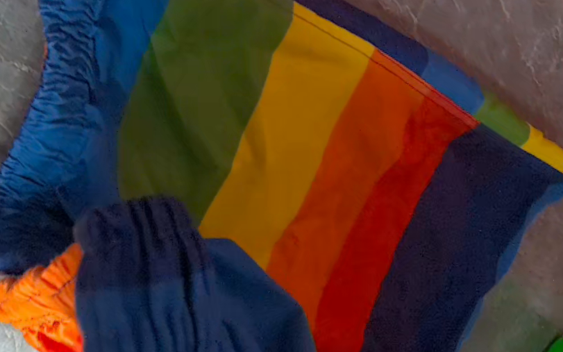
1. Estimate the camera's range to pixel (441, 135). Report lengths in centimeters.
It's about 37.4 cm away.
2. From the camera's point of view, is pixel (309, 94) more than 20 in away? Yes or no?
No.
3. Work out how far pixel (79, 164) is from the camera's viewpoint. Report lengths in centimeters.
Looks like 19.6 cm.
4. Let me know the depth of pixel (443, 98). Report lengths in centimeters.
Somewhere near 35.4 cm.
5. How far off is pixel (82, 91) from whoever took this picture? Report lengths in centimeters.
It's roughly 19.1 cm from the lens.
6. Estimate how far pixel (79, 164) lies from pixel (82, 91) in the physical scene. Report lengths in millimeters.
I get 30 mm.
